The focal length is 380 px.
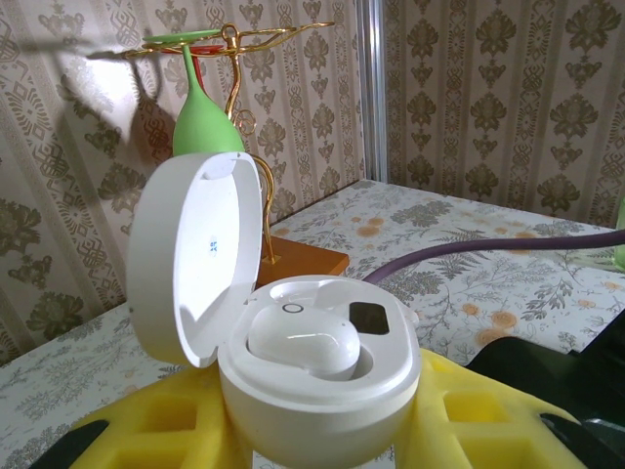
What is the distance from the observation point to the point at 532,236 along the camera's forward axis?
0.604m

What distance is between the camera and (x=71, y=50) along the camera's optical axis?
462 millimetres

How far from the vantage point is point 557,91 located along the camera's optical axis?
62.3 centimetres

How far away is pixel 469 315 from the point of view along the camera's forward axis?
1.520 ft

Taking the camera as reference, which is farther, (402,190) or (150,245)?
(402,190)

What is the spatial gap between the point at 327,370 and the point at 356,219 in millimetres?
667

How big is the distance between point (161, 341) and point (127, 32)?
56.4 centimetres

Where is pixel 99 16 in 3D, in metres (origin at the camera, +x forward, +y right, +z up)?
(0.473, -0.273, 0.275)

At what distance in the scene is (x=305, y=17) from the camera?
69.8 centimetres

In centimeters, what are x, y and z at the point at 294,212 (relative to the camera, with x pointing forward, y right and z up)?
(80.7, -4.5, 4.8)

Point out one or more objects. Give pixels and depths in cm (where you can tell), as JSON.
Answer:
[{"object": "white charging case", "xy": [321, 396], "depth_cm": 6.3}, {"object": "seated earbud", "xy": [304, 341], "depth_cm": 7.2}, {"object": "lid", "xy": [189, 255]}]

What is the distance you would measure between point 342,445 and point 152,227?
5.0cm

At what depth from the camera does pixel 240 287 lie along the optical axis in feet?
0.402

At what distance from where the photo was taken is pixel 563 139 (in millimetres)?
644

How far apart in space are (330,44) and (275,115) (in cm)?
19.6

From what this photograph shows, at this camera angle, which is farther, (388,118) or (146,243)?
(388,118)

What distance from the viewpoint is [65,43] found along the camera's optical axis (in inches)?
17.99

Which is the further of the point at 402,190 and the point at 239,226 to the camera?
the point at 402,190
